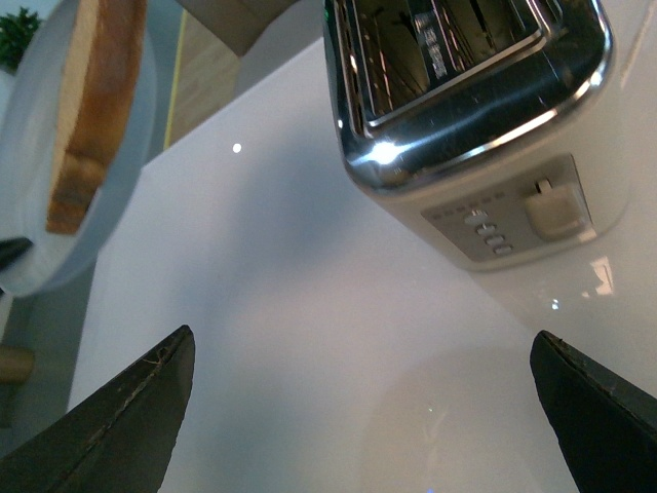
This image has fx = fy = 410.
Should the hand be moved left or right to match up with the toaster?
Right.
Looking at the image, how far left or right of the fingertips is the plate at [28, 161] in mm?
234mm to the left.
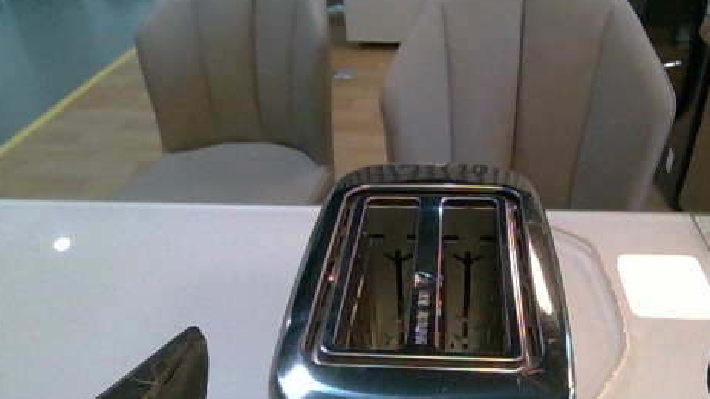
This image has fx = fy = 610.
Looking at the image, how far left or right of the fingertips is the toaster at [423, 392] in mm?
1mm to the left.
